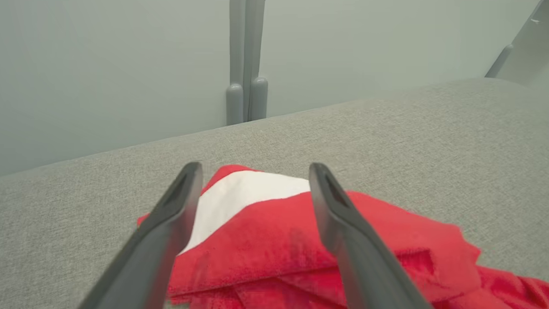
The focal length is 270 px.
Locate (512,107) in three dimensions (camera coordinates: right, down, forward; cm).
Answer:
(32.7, -6.4, 39.9)

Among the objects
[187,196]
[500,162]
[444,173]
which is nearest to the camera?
[187,196]

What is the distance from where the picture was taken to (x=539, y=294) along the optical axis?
13.1cm

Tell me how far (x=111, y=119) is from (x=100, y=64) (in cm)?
11.6

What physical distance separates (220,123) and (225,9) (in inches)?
9.87

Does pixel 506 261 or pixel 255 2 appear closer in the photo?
pixel 506 261

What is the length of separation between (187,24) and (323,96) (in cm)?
41.1

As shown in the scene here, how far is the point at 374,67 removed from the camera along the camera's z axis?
76.9cm

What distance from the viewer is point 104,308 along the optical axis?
0.165 feet

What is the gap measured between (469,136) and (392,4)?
1.506ft

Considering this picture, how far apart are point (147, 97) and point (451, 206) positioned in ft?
1.662

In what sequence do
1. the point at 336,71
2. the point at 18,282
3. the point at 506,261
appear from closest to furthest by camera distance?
the point at 18,282
the point at 506,261
the point at 336,71

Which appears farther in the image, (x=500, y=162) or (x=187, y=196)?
(x=500, y=162)

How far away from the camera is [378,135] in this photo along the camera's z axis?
0.314 metres

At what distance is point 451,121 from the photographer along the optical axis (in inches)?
13.80

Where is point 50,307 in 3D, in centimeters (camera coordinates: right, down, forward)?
(-13.4, 9.2, 14.5)

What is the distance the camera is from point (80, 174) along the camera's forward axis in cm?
23.1

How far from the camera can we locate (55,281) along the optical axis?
0.156m

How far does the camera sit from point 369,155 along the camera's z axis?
0.926 ft

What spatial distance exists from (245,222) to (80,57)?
17.58 inches

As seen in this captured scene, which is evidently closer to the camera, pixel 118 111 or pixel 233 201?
pixel 233 201

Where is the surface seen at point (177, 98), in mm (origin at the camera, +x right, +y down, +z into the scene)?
(-200, -116, 546)

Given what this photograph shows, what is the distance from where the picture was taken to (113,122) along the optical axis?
0.512 m
